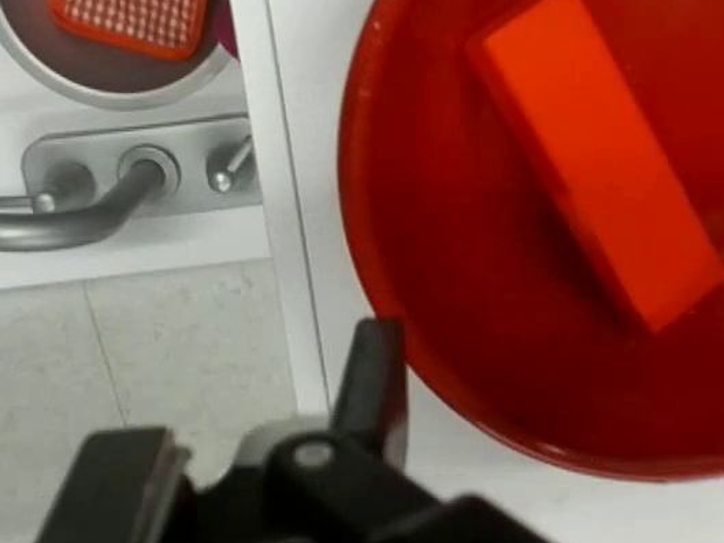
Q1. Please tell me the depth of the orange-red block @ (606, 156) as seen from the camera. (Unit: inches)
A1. Around 9.3 inches.

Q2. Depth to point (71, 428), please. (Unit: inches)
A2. About 49.1 inches from the camera.

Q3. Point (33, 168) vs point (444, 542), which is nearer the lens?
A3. It looks like point (444, 542) is nearer.

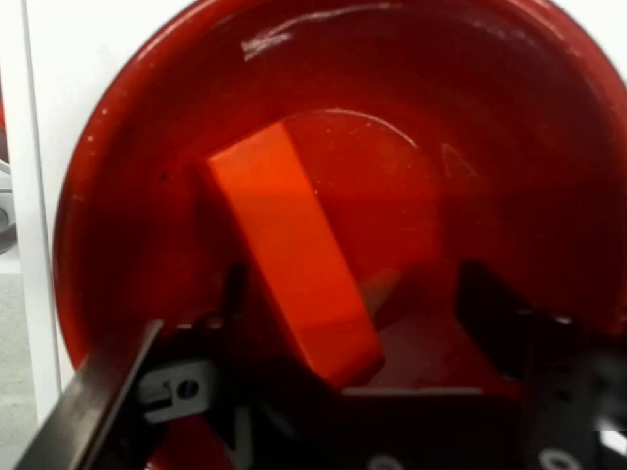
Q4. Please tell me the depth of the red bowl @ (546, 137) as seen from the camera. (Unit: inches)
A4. Around 5.3 inches.

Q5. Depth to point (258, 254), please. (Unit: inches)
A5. About 5.6 inches from the camera.

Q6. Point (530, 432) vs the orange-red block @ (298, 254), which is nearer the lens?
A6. It looks like point (530, 432) is nearer.

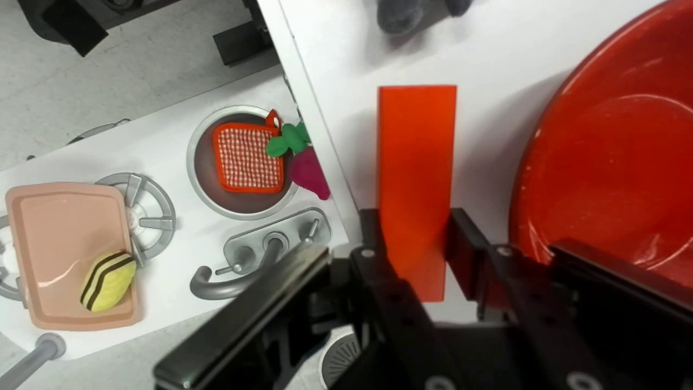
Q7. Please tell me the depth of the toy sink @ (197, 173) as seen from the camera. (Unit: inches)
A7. Around 22.5 inches.

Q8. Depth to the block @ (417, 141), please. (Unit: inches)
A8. About 5.8 inches from the camera.

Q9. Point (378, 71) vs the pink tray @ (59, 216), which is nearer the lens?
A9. It looks like point (378, 71) is nearer.

